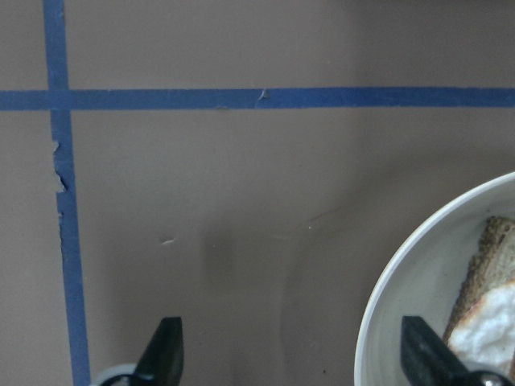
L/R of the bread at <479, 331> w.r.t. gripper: right
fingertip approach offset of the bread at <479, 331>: 1.9 centimeters
